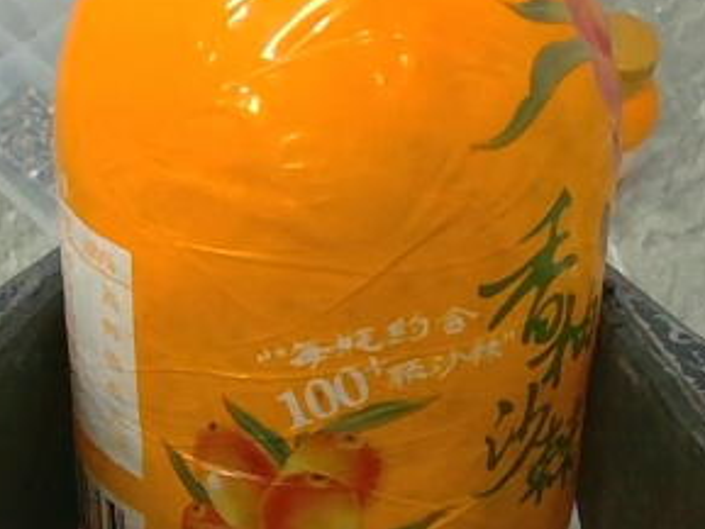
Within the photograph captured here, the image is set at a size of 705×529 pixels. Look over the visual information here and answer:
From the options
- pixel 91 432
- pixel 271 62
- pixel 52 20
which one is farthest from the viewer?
pixel 52 20

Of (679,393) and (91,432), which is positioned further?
(91,432)

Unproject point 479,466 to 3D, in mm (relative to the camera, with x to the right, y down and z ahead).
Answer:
(13, 20, 108)

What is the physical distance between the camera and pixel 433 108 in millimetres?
91

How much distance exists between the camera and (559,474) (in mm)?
119

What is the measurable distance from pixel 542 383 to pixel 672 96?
591mm

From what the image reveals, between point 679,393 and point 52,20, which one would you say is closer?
point 679,393

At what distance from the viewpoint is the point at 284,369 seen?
0.100 metres

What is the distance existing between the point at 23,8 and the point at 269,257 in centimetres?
58.6

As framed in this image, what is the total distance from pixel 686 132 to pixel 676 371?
0.582 meters

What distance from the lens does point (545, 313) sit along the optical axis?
0.346 ft

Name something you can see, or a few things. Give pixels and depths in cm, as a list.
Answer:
- uncapped orange juice bottle (330,67): 9.0 cm

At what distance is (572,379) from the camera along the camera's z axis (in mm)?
114

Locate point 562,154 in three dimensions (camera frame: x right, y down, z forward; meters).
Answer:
(0.020, -0.011, 0.099)

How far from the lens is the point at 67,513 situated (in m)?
0.125

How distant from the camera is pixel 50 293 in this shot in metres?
0.121

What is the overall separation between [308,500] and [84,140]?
4.1cm

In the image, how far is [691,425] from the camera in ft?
0.285
